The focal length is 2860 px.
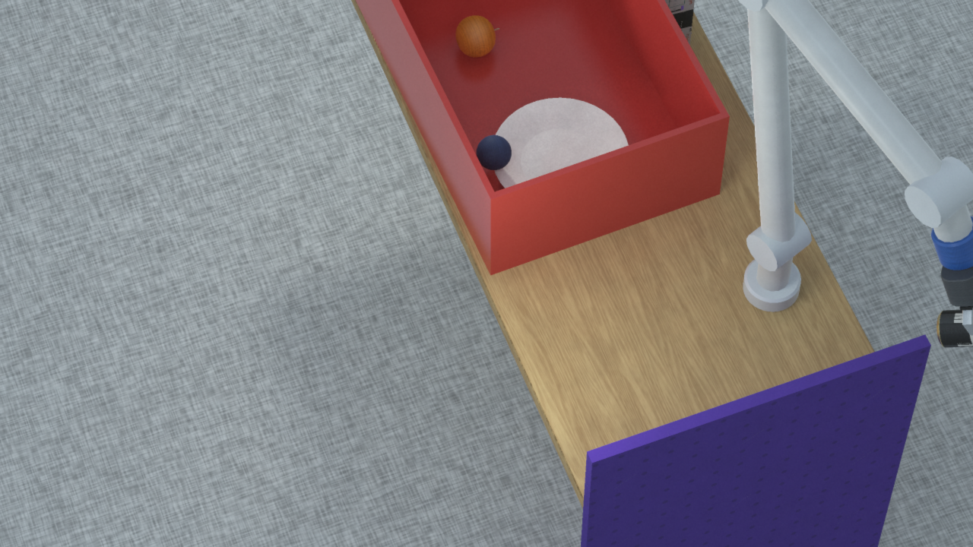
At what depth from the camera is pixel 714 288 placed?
4519 mm

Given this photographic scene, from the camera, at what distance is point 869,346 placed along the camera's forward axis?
14.645 feet

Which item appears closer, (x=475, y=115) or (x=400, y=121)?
(x=475, y=115)

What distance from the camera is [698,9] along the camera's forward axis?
561.7 centimetres

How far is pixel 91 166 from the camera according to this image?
5.421 meters

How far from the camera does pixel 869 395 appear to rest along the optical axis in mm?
4295

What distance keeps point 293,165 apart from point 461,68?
0.769 metres

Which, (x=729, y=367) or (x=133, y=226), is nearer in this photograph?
(x=729, y=367)

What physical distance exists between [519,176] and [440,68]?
0.255m

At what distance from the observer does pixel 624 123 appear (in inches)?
184.29

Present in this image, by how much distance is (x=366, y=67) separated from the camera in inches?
218.20

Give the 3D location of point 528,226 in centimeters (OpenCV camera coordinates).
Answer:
(6.6, -7.3, 445.5)

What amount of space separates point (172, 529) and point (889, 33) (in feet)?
5.635

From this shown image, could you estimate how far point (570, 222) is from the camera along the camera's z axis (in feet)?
14.752

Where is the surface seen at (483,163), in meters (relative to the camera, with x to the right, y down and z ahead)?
(-0.005, -0.175, 4.575)

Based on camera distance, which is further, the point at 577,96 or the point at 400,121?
the point at 400,121

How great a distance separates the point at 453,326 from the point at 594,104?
69.6cm

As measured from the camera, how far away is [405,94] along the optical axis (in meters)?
4.686

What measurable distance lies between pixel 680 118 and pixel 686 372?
0.451m

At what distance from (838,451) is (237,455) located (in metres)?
1.196

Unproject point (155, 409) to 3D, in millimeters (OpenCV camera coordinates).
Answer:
(-595, 245, 5145)
